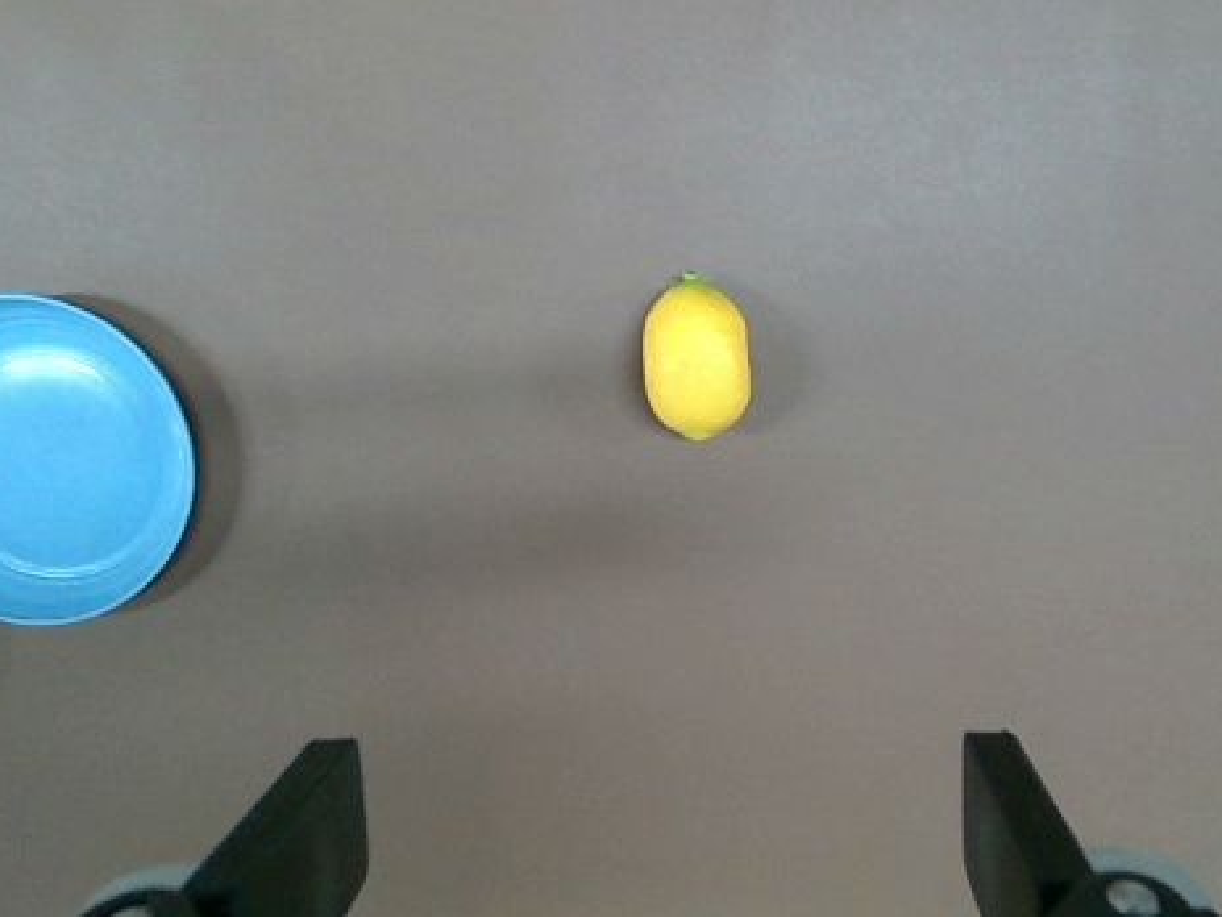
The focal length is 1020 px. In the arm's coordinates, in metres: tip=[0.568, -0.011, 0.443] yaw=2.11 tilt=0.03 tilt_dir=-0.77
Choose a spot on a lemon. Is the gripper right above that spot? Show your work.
Lemon: at (693, 328)
Spot straight below the gripper: (729, 398)
Gap right in the picture ≈ -0.019 m
Gap up in the picture ≈ 0.039 m
Picture right, in the arm's axes = (cos(yaw), sin(yaw)) = (cos(2.11), sin(2.11)) = (-0.513, 0.858)
Picture up, in the arm's axes = (-sin(yaw), cos(yaw)) = (-0.858, -0.513)
Move = gap right × picture right + gap up × picture up = -0.019 × (-0.513, 0.858) + 0.039 × (-0.858, -0.513) = (-0.024, -0.036) m
Target = tip + move = (0.568, -0.011) + (-0.024, -0.036) = (0.544, -0.047) m
Distance to move = √((-0.024)² + (-0.036)²) = 0.043 m
Lined up (within 0.02 m)? 0.043 ≥ 0.02, so no
